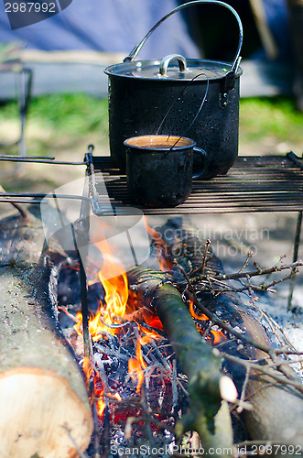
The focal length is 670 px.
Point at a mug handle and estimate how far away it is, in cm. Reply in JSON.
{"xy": [203, 161], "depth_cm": 94.8}
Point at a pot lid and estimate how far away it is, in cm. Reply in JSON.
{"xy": [172, 69], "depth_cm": 104.3}
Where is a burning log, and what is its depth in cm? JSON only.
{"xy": [187, 354], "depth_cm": 80.5}
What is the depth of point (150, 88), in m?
0.932
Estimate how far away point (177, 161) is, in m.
0.855
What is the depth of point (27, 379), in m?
0.830
